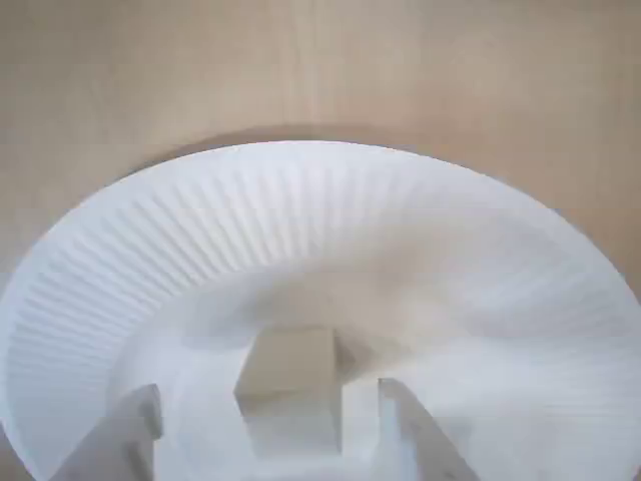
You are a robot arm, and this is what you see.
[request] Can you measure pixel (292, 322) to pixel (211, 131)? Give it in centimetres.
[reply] 6.6 centimetres
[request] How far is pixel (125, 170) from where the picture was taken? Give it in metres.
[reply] 0.103 metres
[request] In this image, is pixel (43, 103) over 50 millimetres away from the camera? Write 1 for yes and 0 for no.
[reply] 1
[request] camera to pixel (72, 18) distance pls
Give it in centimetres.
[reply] 8.8 centimetres
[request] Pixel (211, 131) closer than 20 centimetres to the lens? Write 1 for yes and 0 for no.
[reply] 1
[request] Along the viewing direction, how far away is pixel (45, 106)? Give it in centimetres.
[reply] 9.7 centimetres
